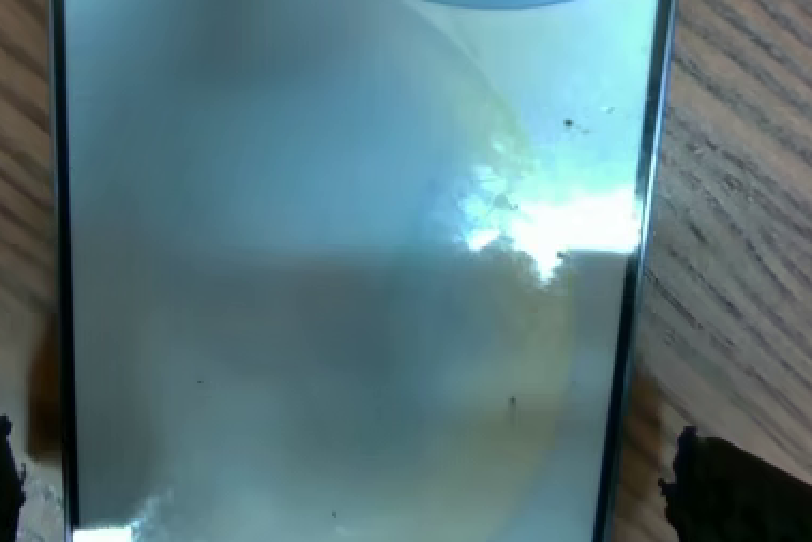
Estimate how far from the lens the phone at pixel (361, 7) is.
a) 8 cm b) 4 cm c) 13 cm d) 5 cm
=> a
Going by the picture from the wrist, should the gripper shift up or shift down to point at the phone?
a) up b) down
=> a
